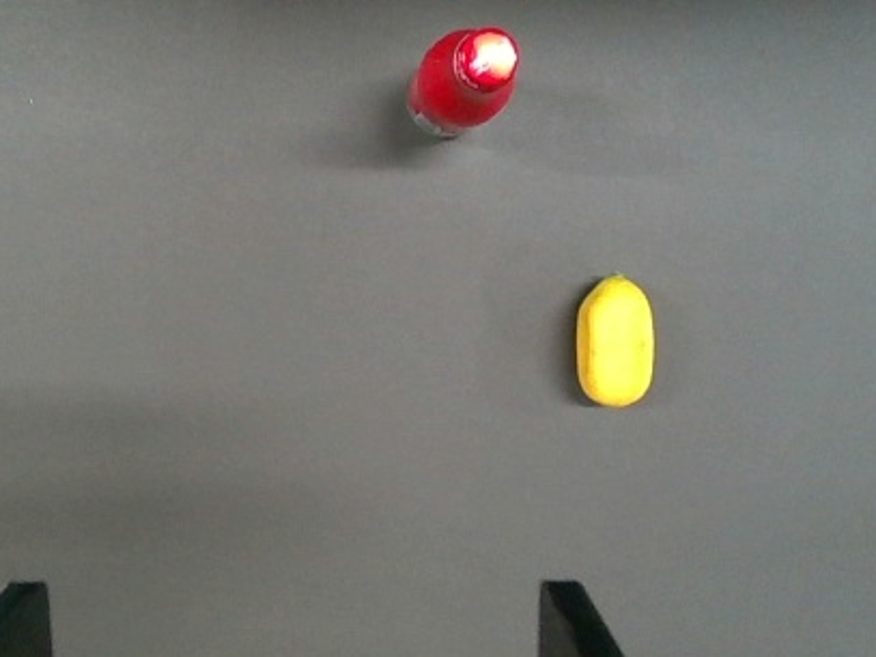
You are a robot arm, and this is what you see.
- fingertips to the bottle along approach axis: 10.2 inches
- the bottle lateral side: right
